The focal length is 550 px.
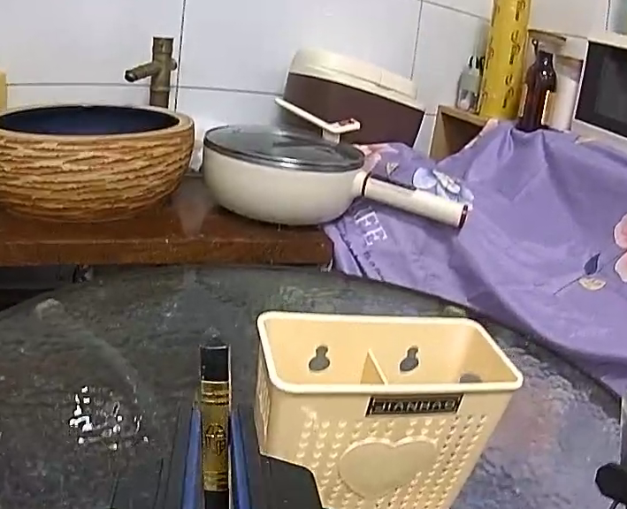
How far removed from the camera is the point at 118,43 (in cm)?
105.6

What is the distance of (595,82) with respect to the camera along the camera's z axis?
1038 millimetres

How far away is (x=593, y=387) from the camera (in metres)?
0.587

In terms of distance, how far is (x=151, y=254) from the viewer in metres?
0.775

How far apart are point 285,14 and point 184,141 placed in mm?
510

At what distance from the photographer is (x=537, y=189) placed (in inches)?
41.18

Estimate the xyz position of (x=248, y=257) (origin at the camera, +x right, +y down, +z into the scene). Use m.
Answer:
(-0.101, 0.005, 0.839)

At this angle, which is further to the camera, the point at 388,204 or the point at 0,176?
the point at 388,204

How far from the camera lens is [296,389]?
0.248 m

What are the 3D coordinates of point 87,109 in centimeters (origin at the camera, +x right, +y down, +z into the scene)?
(-44.7, -30.2, 100.6)

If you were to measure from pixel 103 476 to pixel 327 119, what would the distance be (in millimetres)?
847

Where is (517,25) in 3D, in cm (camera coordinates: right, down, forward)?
(52.1, -55.8, 118.8)

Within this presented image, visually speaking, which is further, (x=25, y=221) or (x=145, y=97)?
(x=145, y=97)

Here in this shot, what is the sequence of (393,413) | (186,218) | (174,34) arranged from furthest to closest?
(174,34) > (186,218) > (393,413)

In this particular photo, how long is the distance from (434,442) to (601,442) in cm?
33.1

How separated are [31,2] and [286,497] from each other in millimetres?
1186

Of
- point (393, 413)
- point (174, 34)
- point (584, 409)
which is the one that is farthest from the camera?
point (174, 34)

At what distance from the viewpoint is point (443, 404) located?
0.888ft

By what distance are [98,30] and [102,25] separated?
1.4cm

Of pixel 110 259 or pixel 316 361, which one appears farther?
pixel 110 259

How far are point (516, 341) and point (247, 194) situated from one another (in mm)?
468

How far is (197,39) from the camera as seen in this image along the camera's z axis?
1.121 metres

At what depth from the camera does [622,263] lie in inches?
33.28
